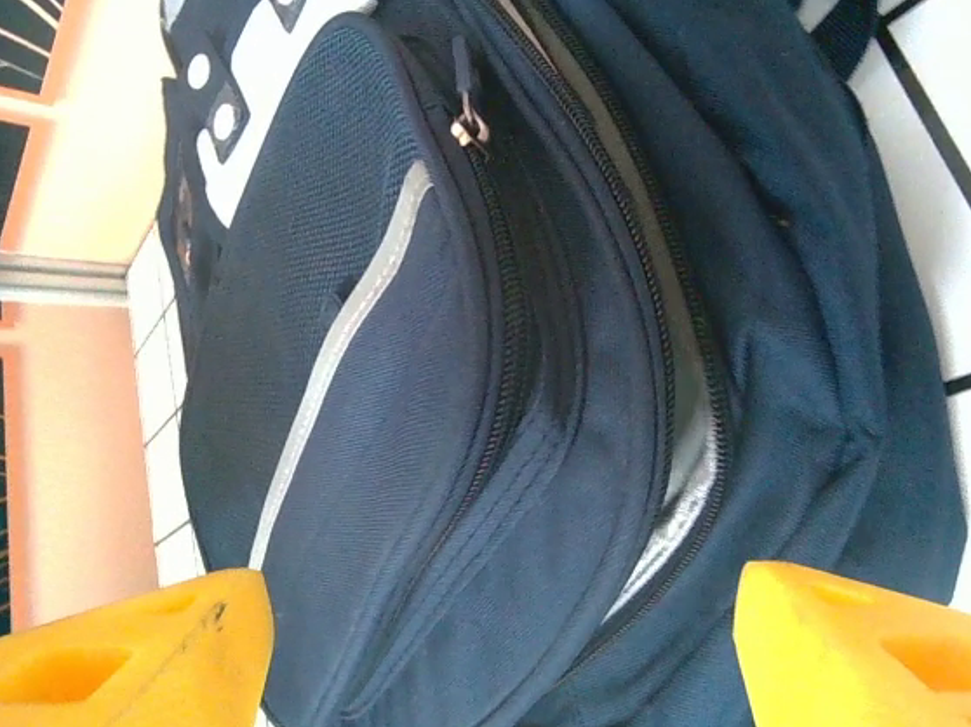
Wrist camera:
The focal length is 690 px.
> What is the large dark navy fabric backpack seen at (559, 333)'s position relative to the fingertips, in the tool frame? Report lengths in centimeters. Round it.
1 centimeter right, 1 centimeter up, 7 centimeters forward
